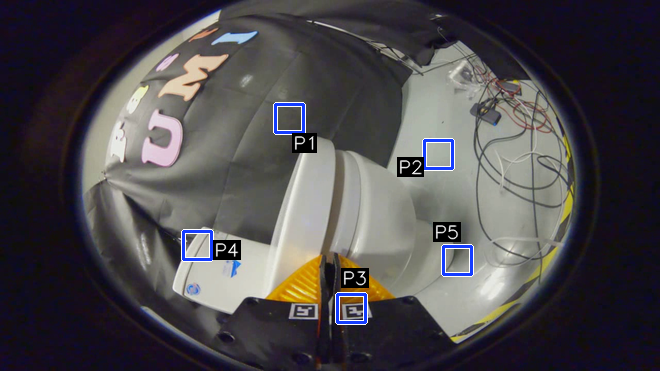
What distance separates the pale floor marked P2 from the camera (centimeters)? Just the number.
49.8
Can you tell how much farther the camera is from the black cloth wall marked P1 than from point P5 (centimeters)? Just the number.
28.4
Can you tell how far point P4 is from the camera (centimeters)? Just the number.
36.5
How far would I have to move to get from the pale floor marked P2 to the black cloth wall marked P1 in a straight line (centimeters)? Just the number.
58.3
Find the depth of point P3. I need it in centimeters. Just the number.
6.5
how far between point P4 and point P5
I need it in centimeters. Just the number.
74.0
